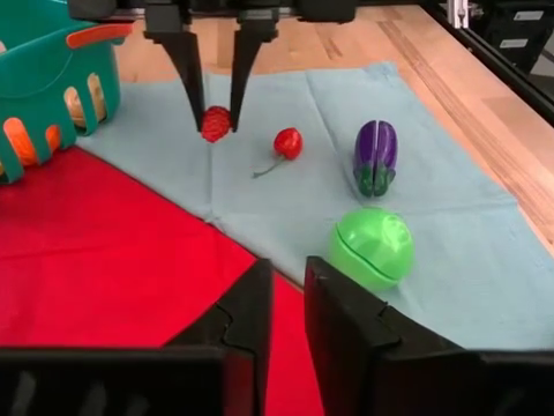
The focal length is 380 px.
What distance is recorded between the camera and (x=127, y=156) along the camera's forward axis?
31.4cm

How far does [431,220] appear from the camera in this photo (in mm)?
275

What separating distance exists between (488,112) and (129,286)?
1.235ft

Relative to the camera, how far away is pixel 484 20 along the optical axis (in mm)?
635

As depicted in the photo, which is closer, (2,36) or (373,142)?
(373,142)

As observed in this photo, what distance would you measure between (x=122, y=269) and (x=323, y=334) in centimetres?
18.3

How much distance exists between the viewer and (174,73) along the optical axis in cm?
43.5

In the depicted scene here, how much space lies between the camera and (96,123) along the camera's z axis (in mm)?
332

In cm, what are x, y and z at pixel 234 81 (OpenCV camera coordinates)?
(-3.1, -9.1, 26.8)

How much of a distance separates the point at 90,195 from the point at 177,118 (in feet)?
0.403

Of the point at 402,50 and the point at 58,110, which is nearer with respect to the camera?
the point at 58,110

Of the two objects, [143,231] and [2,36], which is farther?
[2,36]

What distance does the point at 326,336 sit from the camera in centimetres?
8.2

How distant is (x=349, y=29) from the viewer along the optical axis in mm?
542

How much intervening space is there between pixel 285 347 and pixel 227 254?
0.073 meters

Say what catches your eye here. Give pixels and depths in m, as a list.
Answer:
- purple eggplant (376, 156): 0.289 m
- green pear (372, 245): 0.210 m

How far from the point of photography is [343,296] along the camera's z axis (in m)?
0.080

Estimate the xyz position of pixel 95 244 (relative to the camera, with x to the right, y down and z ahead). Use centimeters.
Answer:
(-12.3, 2.5, 24.4)
